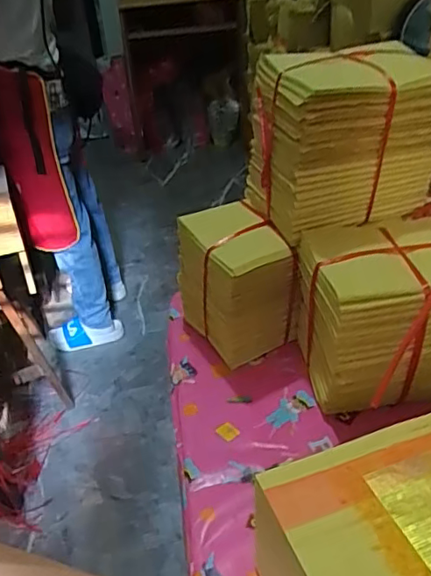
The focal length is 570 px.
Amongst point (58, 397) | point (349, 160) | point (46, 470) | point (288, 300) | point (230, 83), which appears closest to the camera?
point (349, 160)

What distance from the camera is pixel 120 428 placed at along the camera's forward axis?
5.144ft

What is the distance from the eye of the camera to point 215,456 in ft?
1.840

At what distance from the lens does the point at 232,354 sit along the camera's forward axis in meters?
0.677

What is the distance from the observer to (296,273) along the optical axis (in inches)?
23.84

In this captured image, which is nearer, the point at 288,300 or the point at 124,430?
the point at 288,300

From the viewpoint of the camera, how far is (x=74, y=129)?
152.2 cm

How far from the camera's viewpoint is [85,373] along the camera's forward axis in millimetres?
1760

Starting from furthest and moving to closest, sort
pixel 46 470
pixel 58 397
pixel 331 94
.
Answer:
pixel 58 397, pixel 46 470, pixel 331 94

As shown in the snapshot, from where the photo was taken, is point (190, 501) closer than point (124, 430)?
Yes

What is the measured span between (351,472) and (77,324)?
149.4 centimetres

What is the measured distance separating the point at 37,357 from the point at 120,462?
0.375 meters

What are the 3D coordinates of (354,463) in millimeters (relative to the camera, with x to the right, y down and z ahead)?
(98, 123, 400)

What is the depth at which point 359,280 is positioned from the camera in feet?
1.819

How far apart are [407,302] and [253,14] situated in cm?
158.4

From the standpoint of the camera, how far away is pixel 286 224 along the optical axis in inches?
22.72

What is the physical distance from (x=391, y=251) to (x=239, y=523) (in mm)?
286

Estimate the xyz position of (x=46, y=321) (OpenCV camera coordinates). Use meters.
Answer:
(-0.596, 0.118, 1.997)

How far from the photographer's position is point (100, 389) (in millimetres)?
1696

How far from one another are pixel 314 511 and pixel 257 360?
29.3 cm

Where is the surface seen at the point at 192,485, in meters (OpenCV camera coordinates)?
(-0.022, 0.185, 0.530)

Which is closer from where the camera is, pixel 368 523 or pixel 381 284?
pixel 368 523

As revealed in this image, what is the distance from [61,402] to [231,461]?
3.937 feet
